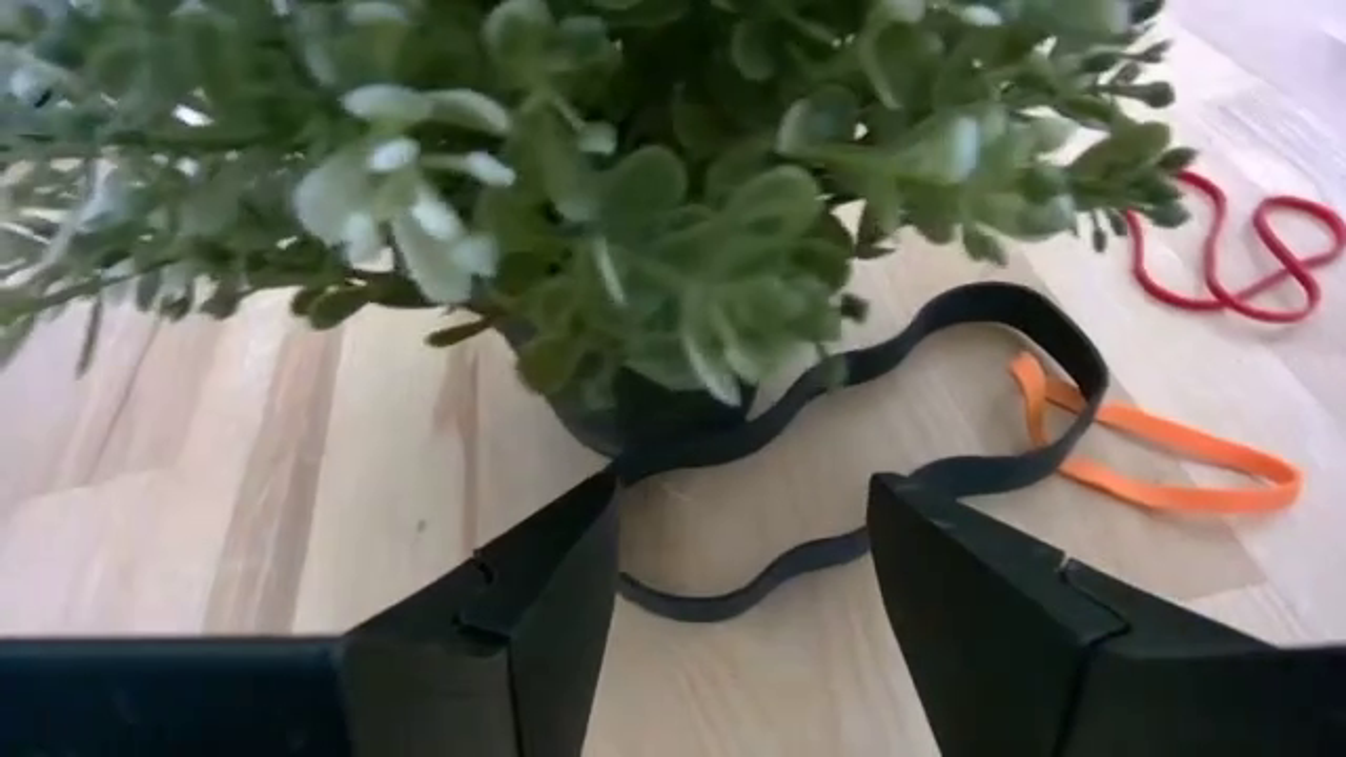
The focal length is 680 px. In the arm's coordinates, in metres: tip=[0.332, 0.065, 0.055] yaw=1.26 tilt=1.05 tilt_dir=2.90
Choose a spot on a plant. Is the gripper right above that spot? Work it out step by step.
Plant: pixel (596, 156)
Going straight down, the gripper lands at: (742, 497)
Offset right in the picture ≈ -0.010 m
Offset up in the picture ≈ 0.001 m
Picture right, in the arm's axes = (cos(yaw), sin(yaw)) = (cos(1.26), sin(1.26)) = (0.306, 0.952)
Picture up, in the arm's axes = (-sin(yaw), cos(yaw)) = (-0.952, 0.306)
Move = offset right × picture right + offset up × picture up = -0.010 × (0.306, 0.952) + 0.001 × (-0.952, 0.306) = (-0.004, -0.009) m
New position = tip + move = (0.332, 0.065) + (-0.004, -0.009) = (0.328, 0.056) m
Distance to move = √((-0.004)² + (-0.009)²) = 0.010 m
Lined up (within 0.02 m)? 0.010 < 0.02, so yes
